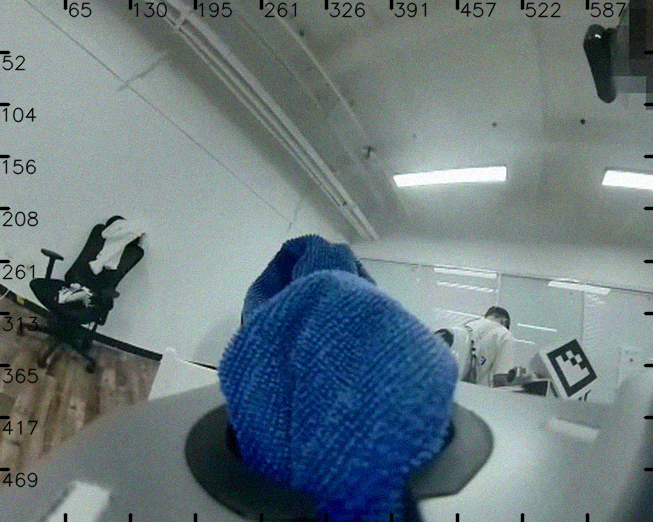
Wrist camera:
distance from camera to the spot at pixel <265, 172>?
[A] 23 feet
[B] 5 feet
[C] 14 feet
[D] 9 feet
D
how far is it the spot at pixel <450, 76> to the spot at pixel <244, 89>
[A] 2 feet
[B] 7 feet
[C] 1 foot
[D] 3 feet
B
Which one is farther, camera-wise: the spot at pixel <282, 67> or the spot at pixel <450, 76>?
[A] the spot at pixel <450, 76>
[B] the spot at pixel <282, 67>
B
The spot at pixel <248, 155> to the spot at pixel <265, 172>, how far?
1 foot.
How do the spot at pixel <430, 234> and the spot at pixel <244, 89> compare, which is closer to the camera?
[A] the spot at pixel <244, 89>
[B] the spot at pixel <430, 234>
A
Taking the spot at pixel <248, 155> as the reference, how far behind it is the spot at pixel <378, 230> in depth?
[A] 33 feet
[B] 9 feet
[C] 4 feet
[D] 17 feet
C
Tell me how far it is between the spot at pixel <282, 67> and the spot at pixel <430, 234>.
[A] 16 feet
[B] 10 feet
B
